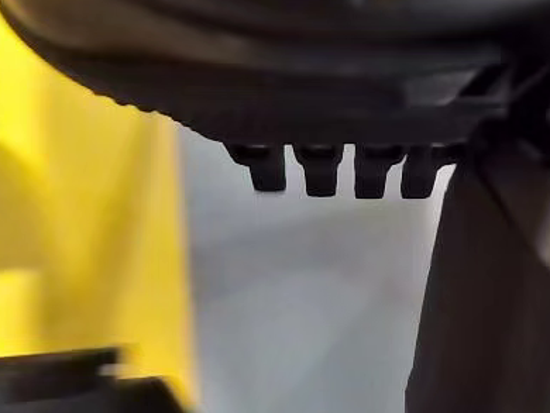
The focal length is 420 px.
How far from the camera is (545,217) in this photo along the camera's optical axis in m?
0.04

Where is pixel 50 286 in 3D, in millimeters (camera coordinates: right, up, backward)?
(-77, -29, -158)

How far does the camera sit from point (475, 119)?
5.9cm

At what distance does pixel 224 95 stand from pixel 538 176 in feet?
0.13

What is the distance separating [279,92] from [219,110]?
0.46 inches

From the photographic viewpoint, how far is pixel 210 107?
0.210 ft

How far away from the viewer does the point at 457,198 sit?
0.06 meters

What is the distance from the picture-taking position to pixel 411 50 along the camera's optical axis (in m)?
0.05

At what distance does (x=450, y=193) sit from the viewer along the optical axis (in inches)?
2.62

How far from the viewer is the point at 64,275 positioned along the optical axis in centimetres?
16.5

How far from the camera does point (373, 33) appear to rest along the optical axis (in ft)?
0.15

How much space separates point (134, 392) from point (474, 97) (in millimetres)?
86

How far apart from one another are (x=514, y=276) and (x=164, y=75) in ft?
0.16

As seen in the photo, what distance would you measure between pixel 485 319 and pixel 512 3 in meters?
0.04

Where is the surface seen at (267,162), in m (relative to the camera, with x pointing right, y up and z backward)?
(-0.002, 0.013, -0.129)

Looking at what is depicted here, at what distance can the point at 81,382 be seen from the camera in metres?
0.08

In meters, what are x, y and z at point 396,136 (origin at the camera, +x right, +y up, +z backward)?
(0.021, 0.012, -0.071)
